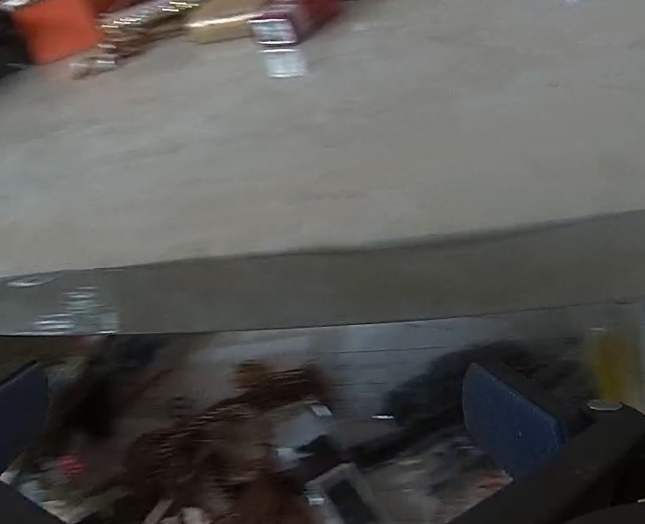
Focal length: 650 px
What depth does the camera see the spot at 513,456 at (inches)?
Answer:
Estimated at 4.3 in.
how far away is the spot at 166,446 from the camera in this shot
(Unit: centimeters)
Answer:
Maybe 27.3 cm.
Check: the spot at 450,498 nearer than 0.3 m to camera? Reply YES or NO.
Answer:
YES
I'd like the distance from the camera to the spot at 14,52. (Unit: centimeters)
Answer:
I'd estimate 41.8 cm.
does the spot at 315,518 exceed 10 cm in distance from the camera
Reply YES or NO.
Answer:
YES
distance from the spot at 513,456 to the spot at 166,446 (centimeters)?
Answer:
Close to 19.9 cm.
